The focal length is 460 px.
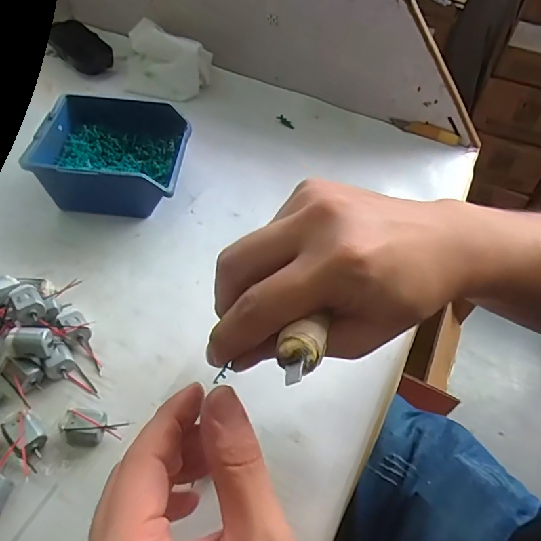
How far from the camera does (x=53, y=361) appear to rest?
313 mm

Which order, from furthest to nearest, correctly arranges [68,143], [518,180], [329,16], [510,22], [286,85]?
1. [518,180]
2. [510,22]
3. [286,85]
4. [329,16]
5. [68,143]

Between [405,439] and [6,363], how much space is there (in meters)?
0.368

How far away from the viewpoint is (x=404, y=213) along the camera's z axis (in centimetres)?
21.9

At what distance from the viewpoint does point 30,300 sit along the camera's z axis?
0.318 m

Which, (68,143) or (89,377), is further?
(68,143)

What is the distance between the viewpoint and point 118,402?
1.032 feet

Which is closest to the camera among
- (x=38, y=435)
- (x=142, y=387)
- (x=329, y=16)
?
(x=38, y=435)

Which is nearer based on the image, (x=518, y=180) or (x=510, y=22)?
(x=510, y=22)

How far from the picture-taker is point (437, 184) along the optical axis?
0.499 m

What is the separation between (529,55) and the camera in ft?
3.943

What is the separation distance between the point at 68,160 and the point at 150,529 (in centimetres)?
34.3

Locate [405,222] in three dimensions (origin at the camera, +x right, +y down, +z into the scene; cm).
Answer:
(6.2, -2.2, 21.2)

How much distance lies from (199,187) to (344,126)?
0.197m

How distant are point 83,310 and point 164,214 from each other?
11.9 cm

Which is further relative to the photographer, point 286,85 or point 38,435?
point 286,85

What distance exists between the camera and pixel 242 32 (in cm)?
55.0

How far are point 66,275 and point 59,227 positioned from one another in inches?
2.23

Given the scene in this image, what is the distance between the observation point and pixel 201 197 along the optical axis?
1.468 ft

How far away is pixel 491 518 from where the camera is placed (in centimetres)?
40.4

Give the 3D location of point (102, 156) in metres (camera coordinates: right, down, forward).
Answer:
(-0.158, -0.107, 0.432)

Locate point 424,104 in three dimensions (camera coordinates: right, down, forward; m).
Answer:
(0.170, -0.185, 0.509)

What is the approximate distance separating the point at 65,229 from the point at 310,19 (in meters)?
0.346
